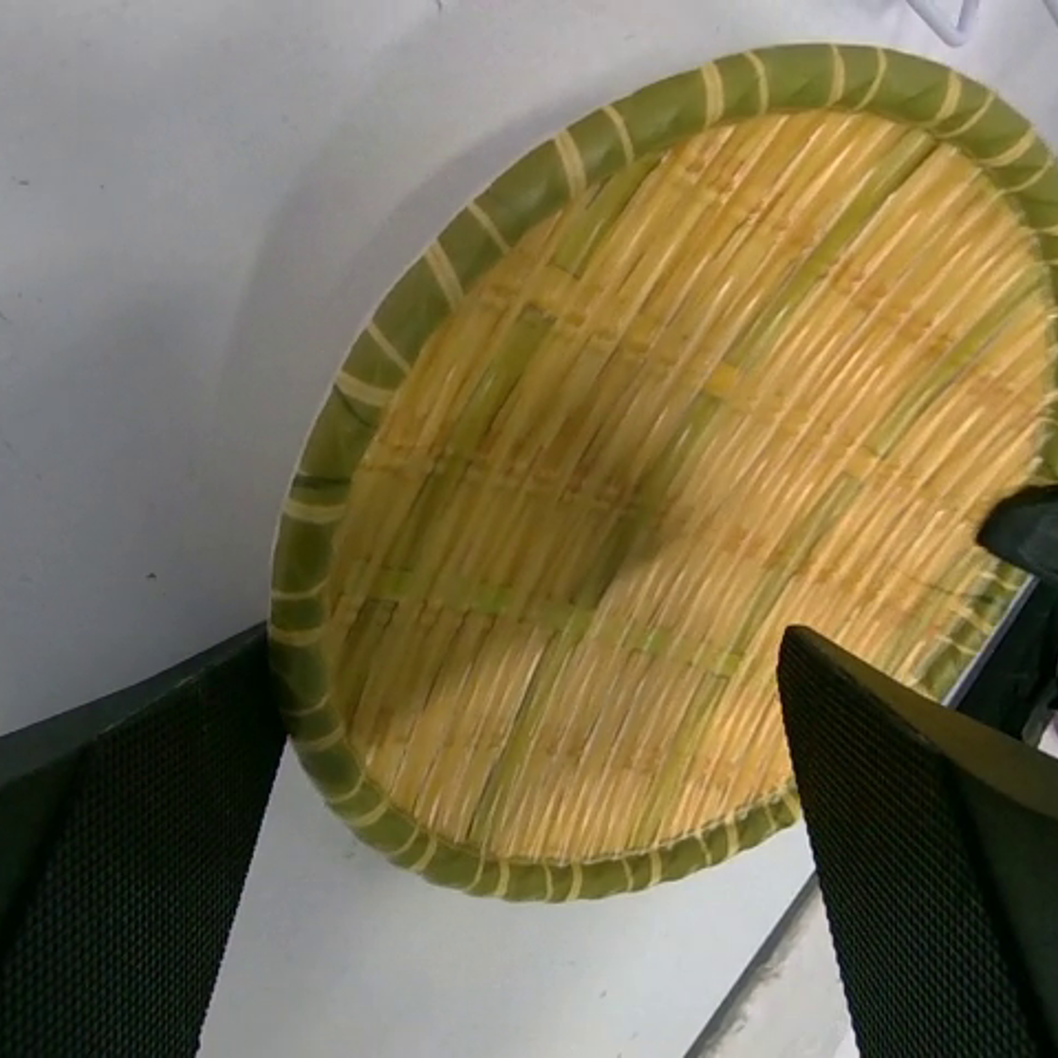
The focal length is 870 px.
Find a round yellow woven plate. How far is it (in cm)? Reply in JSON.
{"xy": [706, 391], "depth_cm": 16.2}
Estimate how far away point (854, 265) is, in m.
0.15
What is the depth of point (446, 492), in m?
0.14
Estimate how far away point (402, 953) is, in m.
0.18
